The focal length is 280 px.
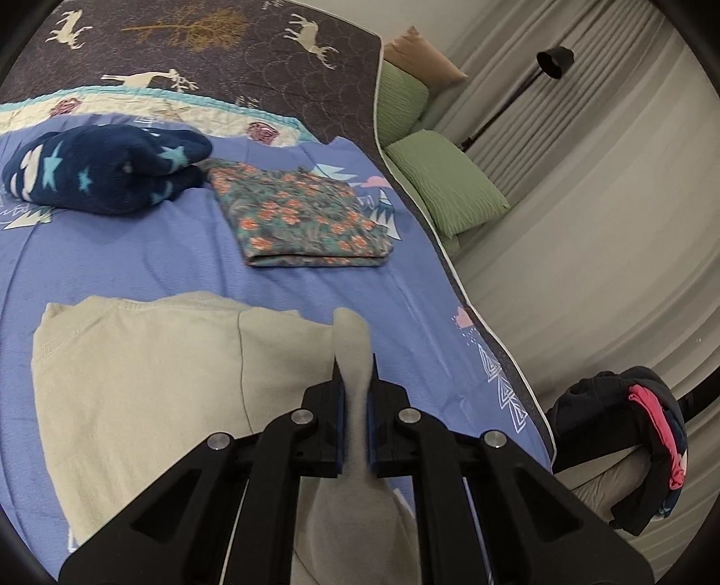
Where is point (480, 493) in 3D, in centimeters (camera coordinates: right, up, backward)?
(3.4, -5.5, -5.5)

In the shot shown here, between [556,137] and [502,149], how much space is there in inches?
10.31

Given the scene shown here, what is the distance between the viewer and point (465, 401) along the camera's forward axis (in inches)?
13.41

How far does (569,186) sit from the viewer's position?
30.83 inches

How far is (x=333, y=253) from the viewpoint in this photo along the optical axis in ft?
1.02

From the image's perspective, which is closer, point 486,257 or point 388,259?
point 388,259

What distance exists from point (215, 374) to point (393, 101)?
1.26m

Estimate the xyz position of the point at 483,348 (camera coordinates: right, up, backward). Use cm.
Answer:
(25.4, -11.3, -50.8)

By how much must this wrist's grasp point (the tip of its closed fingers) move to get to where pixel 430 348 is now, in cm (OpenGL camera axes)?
(9.7, -4.0, -22.2)

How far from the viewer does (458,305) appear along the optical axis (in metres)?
0.56

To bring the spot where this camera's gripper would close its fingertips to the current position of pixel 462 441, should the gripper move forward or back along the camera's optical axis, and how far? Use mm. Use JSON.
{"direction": "back", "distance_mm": 60}

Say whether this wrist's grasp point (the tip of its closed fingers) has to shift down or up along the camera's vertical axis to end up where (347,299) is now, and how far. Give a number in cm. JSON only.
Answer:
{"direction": "up", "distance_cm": 2.7}

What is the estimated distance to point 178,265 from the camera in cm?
21.3

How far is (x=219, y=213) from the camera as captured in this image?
26.4cm

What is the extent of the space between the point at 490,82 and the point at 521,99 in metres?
0.20

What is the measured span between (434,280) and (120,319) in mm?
483

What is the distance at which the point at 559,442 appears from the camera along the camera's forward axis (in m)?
0.50

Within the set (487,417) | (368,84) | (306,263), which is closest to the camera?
(306,263)

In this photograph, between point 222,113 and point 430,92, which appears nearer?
point 222,113

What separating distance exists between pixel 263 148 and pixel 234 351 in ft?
1.89

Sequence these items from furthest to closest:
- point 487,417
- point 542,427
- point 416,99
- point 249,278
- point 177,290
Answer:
point 416,99 > point 542,427 > point 487,417 > point 249,278 > point 177,290

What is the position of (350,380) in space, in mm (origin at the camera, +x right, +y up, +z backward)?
(-3, -35, -108)

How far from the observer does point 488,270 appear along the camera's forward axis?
110.2 cm

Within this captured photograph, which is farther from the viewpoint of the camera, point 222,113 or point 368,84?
point 368,84

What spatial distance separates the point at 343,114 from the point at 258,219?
32.05 inches

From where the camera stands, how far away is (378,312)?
0.32m

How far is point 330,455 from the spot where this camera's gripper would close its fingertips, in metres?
0.07
